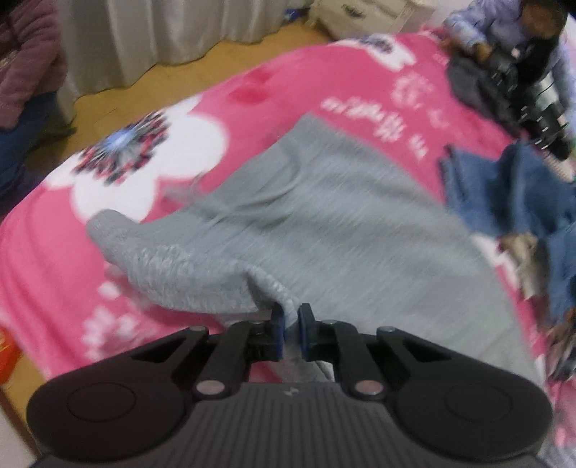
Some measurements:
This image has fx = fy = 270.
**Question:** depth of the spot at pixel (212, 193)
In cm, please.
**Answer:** 24.7

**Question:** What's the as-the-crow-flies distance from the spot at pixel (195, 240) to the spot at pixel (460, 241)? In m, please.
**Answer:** 0.326

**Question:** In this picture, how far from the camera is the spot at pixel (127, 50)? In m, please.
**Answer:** 0.711

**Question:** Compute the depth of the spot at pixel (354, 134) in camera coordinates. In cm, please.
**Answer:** 36.2

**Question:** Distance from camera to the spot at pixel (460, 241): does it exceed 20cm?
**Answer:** Yes.

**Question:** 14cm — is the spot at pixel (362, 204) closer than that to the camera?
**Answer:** No.

